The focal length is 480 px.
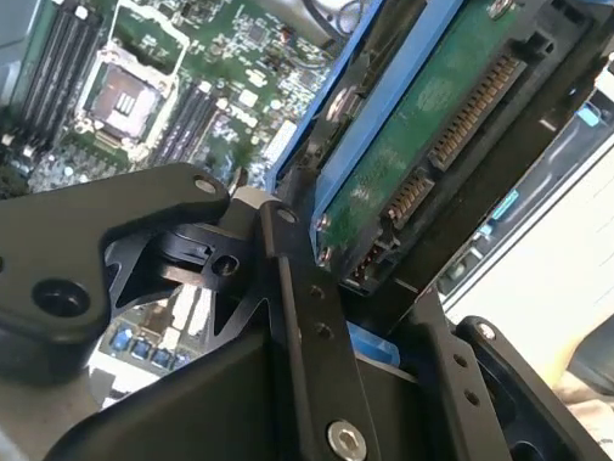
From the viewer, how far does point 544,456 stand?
9.3cm

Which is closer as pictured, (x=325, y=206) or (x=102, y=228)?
(x=102, y=228)

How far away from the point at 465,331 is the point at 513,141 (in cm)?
4.9

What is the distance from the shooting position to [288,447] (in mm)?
66

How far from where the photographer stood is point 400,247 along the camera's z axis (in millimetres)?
106

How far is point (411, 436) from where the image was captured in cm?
8.3

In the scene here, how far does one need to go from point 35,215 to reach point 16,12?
41.0 centimetres

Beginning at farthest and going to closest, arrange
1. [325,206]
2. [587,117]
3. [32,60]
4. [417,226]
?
[32,60]
[587,117]
[325,206]
[417,226]

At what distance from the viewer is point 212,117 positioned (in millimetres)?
472

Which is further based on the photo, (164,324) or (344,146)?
(164,324)

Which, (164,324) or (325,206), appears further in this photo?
(164,324)

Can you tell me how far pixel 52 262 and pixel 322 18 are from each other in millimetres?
418

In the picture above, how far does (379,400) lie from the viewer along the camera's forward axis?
0.287 ft

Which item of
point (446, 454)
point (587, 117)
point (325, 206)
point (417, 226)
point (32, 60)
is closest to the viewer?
point (446, 454)

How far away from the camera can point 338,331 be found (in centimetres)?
8.5

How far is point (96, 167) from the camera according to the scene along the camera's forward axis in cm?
49.9

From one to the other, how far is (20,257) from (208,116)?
0.421 m

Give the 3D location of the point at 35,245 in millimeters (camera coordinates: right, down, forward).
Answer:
(-41, 2, 73)

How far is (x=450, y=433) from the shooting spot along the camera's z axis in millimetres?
79

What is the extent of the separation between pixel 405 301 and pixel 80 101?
0.451 meters

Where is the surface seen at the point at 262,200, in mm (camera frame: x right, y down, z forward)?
(-12, -8, 125)

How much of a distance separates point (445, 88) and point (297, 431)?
77 mm

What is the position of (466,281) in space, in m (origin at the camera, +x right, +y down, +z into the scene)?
(0.131, 0.042, 0.393)
